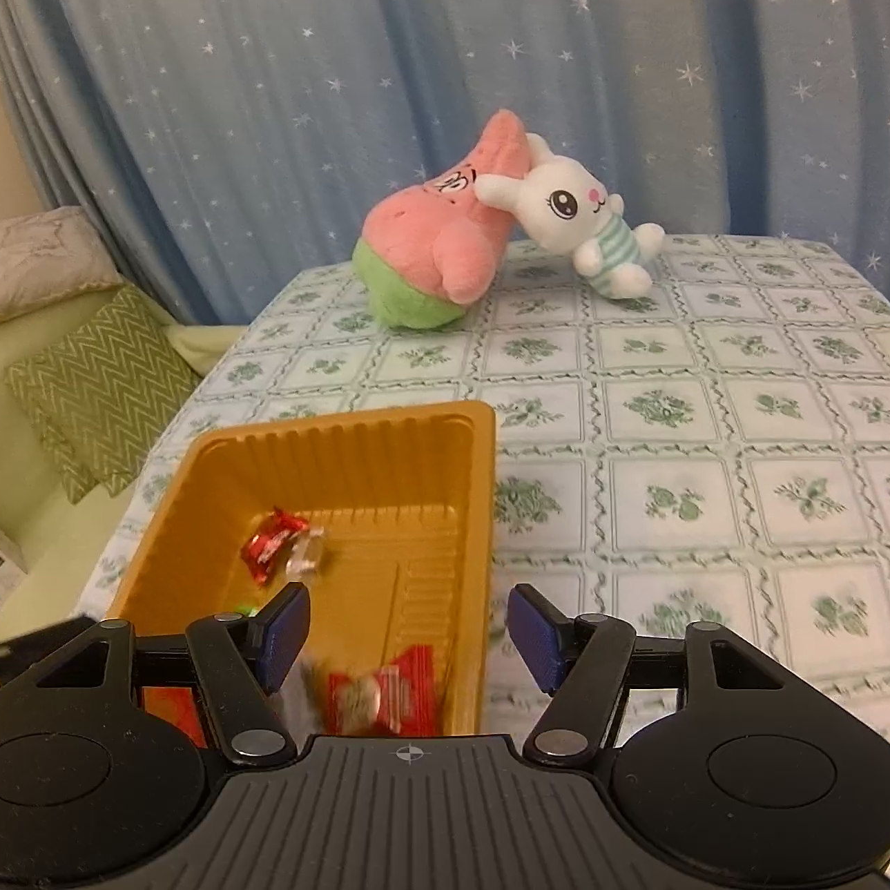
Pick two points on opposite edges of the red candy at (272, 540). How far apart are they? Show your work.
Real size ≈ 4.8 cm
Edge pixels: (249, 571), (291, 515)
Size in the image = sqrt((291 - 249)^2 + (571 - 515)^2) = 70 px
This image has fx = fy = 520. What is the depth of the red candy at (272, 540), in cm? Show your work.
Depth = focal length * real size / size in the image = 520 * 4.8 / 70 = 35.7 cm
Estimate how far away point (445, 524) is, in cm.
33.1
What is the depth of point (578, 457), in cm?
34.0
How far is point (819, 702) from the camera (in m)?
0.053
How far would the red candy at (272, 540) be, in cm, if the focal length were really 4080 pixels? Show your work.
Depth = focal length * real size / size in the image = 4080 * 4.8 / 70 = 279.8 cm
